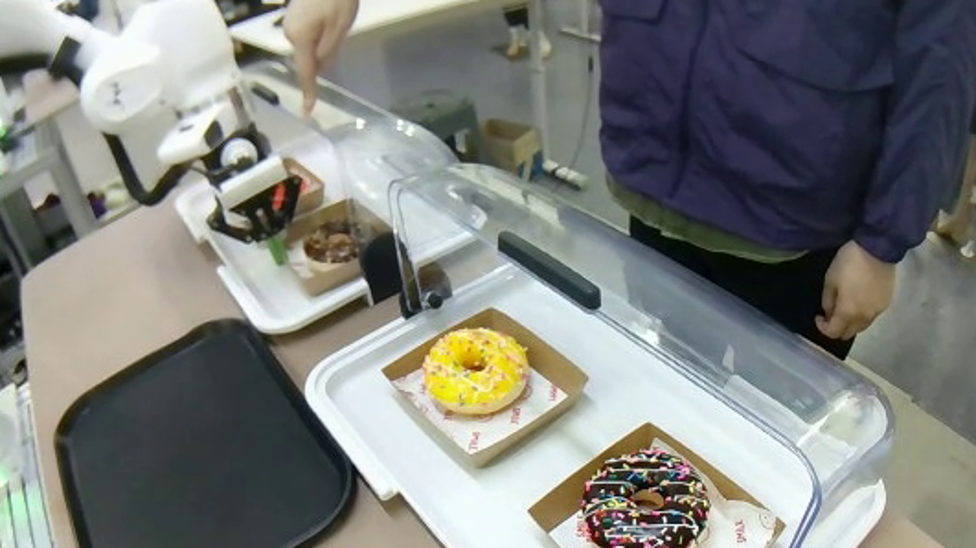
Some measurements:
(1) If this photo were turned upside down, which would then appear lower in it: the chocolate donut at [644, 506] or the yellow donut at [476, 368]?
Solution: the yellow donut
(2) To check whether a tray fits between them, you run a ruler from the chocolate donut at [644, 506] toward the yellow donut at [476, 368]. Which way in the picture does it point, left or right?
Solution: left
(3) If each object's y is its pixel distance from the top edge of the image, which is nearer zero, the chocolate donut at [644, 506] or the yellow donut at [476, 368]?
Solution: the yellow donut
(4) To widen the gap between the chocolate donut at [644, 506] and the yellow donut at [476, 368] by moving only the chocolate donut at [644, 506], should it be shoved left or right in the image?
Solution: right
